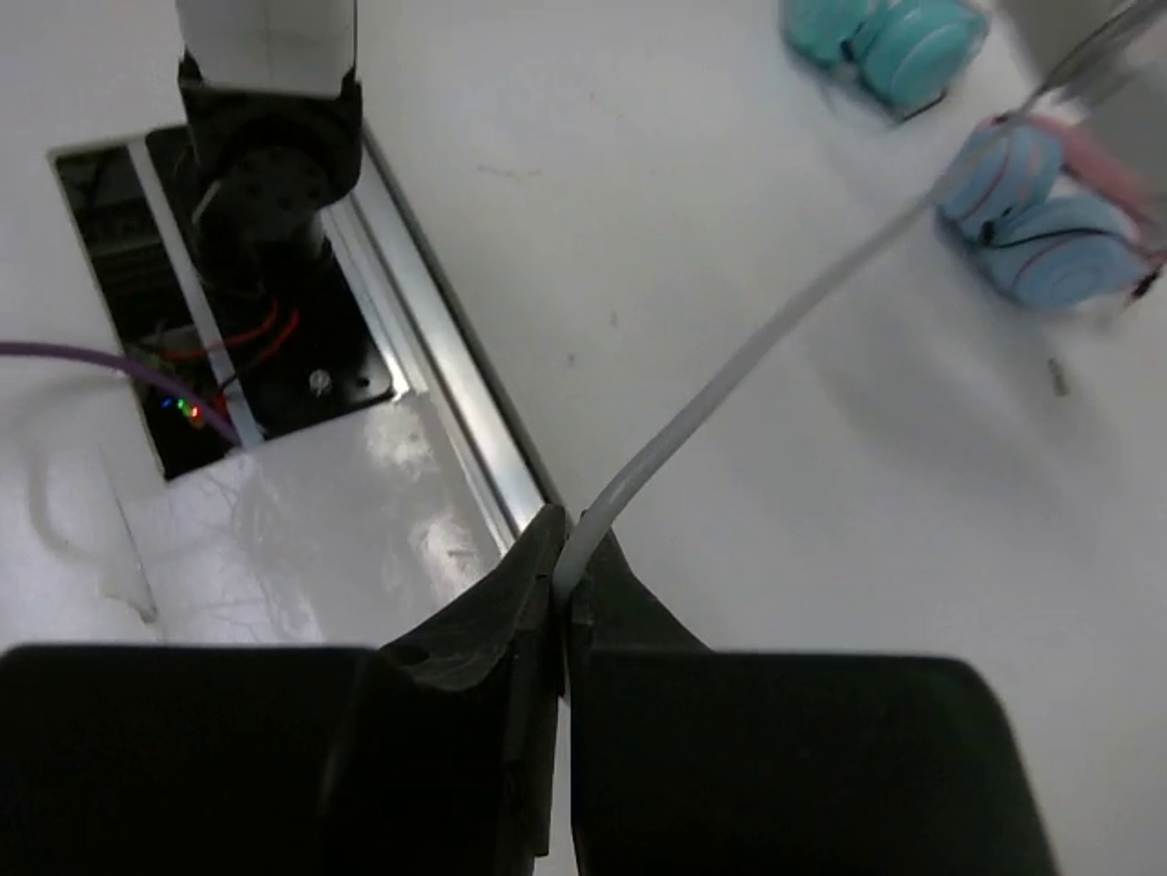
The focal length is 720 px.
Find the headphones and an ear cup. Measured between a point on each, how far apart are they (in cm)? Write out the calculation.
Headphones: pixel (908, 46), depth ≈ 54.5 cm
Ear cup: pixel (1040, 265), depth ≈ 49.1 cm
Offset in the image plane ≈ 19.3 cm
Depth offset = 54.5 - 49.1 = 5.4 cm
Straight-line distance = sqrt(offset in the image plane^2 + depth offset^2) = sqrt(19.3^2 + 5.4^2) = 20.0 cm
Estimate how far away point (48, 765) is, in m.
0.030
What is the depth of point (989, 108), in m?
0.638
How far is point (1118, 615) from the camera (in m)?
0.445
